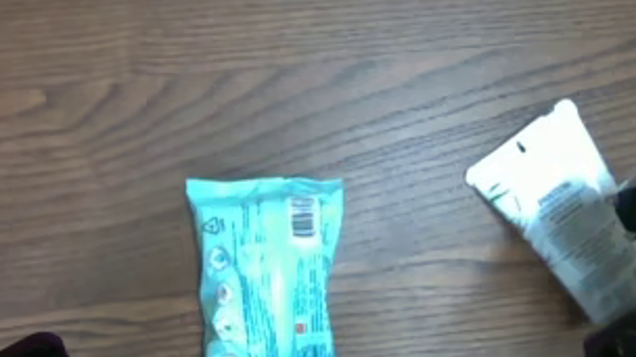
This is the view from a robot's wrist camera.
Give me the depth of the spot at (237, 211). Measure in centimeters. Maybe 38.0 centimetres.
Give me the depth of the spot at (15, 59). Measure in centimeters. Maybe 40.2 centimetres.
Give me the depth of the spot at (331, 80). Measure in centimeters. Maybe 40.7 centimetres.
Give me the depth of the spot at (172, 236). Measure in centimeters. Maybe 39.3 centimetres.
Give me the depth of the spot at (417, 155). Measure in centimeters. Maybe 40.3 centimetres.
Give me the depth of the spot at (36, 21). Measure in centimeters. Maybe 40.6 centimetres.
depth from camera for the spot at (9, 278)
Measure in centimeters. Somewhere near 38.8 centimetres.
